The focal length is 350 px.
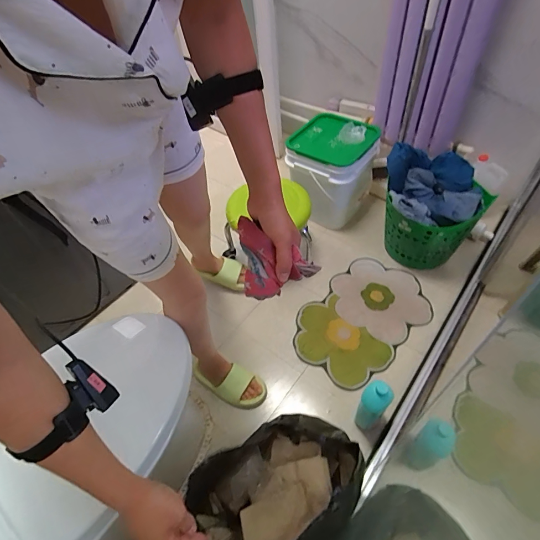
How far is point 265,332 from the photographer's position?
1272mm

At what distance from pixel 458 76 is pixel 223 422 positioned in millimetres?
1388

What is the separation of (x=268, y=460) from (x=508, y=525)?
63.5cm

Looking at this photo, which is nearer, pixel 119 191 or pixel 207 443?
pixel 119 191

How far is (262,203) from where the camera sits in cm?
48.9

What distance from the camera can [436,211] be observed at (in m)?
1.158

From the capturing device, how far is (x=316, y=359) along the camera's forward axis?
3.837ft

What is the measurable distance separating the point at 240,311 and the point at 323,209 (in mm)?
530

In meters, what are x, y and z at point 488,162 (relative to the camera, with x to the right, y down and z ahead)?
(0.803, -0.396, 1.275)

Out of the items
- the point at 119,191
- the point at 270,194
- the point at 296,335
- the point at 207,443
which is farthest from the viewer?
the point at 296,335

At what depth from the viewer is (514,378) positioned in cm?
107.6

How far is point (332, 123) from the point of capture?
1.363m

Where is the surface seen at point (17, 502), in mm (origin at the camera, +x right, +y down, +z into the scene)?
(-468, 431, 644)

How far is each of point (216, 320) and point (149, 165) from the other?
2.731 feet

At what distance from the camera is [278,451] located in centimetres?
76.6

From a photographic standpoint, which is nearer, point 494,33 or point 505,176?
point 494,33

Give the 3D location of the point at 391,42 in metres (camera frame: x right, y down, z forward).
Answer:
(0.439, -0.819, 1.246)

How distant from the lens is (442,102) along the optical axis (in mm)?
1238

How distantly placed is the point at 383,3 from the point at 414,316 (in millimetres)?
1090

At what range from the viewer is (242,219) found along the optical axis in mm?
550

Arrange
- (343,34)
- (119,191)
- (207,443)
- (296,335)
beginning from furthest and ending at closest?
(343,34) > (296,335) > (207,443) > (119,191)

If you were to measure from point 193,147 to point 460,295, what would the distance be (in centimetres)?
100.0

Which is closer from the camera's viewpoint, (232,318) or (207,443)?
(207,443)
